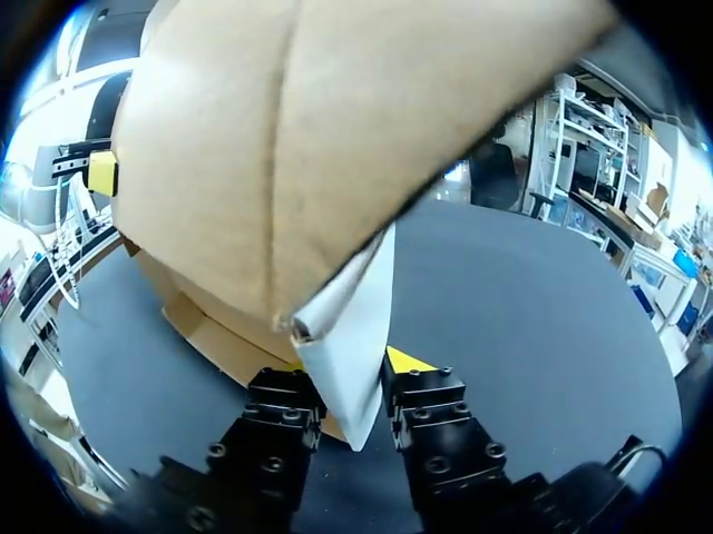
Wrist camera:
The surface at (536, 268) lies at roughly 27.3 cm from the camera.
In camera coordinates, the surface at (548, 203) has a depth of 116.6 cm.
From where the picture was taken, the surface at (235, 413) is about 12.8 cm away.
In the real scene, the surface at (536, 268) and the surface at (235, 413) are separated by 39.2 cm, point to point.
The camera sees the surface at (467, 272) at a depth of 27.2 cm.
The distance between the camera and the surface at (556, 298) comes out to 21.7 cm.
